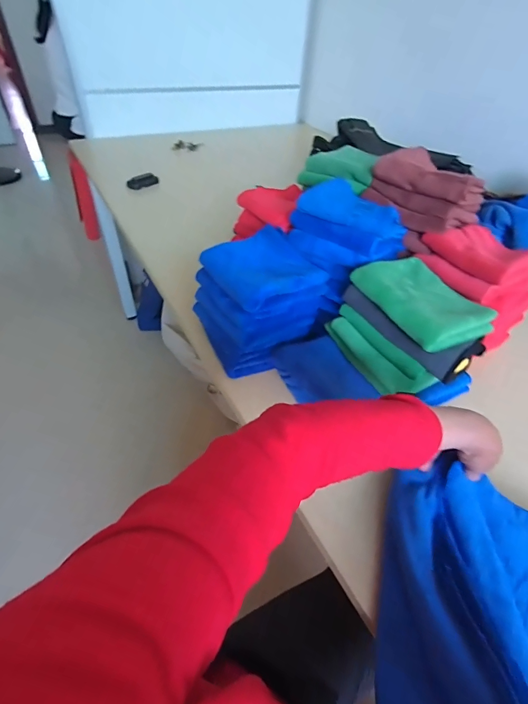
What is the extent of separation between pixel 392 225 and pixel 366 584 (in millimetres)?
495

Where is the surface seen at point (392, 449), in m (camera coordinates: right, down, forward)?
(0.118, 0.090, 0.324)

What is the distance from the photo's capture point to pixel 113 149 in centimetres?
149.5

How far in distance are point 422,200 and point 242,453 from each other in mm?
565

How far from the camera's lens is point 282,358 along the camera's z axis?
60.9 centimetres

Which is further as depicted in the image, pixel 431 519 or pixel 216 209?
pixel 216 209

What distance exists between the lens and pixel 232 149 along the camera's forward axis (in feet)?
5.225

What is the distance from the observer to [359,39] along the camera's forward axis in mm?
1781

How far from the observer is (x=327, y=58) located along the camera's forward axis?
1864 millimetres

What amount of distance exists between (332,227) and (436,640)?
53.3cm

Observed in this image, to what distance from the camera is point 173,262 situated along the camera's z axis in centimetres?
176.6

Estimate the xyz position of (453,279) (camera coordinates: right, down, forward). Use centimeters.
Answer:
(32.4, -12.3, 60.2)

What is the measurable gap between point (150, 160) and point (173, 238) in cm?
34.0

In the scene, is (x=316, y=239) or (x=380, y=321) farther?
(x=316, y=239)

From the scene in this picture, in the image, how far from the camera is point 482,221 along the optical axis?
104.2cm

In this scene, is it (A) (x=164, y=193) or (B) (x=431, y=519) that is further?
(A) (x=164, y=193)

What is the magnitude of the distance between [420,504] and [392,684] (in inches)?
6.83

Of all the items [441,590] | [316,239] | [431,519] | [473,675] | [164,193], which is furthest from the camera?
[164,193]

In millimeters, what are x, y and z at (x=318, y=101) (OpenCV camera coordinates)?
(308, -1425, 2002)

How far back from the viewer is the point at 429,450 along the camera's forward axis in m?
0.333

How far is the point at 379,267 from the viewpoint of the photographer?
54.6 cm

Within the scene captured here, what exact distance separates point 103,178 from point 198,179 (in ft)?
1.355

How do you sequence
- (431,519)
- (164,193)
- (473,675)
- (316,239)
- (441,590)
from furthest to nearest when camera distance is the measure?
(164,193)
(316,239)
(431,519)
(441,590)
(473,675)
